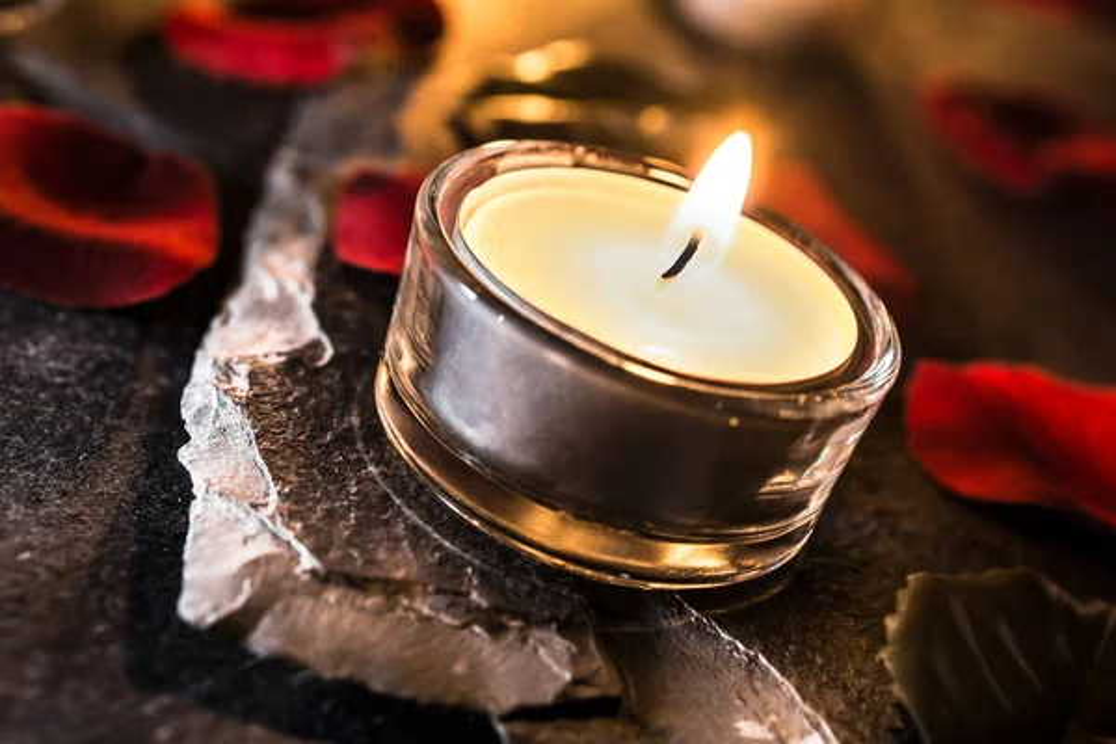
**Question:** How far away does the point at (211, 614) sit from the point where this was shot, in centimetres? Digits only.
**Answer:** 14.7

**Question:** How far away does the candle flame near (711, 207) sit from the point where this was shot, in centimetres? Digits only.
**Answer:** 17.2

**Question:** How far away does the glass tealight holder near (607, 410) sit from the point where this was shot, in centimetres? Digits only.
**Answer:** 15.1

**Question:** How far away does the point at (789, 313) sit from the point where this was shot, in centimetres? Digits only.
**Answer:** 17.6

